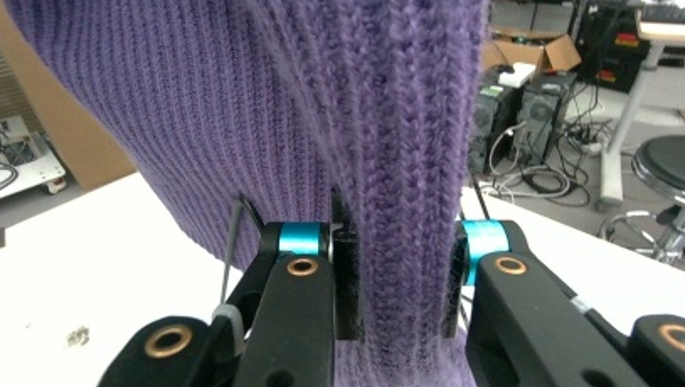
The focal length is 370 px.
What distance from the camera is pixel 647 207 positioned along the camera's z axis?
1.362 m

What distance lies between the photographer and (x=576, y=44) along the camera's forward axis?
2.344 meters

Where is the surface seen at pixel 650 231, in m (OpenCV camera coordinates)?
(0.975, 0.120, 1.140)

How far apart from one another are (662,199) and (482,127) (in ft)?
2.427

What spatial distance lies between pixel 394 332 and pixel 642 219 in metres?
1.457

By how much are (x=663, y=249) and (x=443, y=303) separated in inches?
50.18

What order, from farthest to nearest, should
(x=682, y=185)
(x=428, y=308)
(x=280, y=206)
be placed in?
(x=682, y=185) → (x=280, y=206) → (x=428, y=308)

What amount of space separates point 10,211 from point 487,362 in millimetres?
2374

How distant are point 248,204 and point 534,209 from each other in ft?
4.932

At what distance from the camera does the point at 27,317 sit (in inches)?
13.51

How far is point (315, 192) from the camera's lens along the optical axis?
0.361ft

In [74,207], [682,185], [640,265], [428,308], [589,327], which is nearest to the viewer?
[589,327]

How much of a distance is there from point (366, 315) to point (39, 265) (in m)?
0.468

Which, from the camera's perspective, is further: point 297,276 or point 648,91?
point 648,91

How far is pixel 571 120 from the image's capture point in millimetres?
1991

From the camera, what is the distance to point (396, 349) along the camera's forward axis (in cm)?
9.1

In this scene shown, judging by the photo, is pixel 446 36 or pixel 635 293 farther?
pixel 635 293

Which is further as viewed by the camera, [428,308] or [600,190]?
[600,190]

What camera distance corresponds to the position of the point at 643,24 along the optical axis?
3.418 feet

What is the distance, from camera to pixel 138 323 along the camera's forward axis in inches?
12.42

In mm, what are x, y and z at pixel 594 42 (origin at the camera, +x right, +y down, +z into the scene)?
(1581, -944, 2260)

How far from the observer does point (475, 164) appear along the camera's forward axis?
1.583 metres

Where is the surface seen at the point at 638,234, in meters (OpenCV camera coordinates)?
(0.933, 0.130, 1.135)
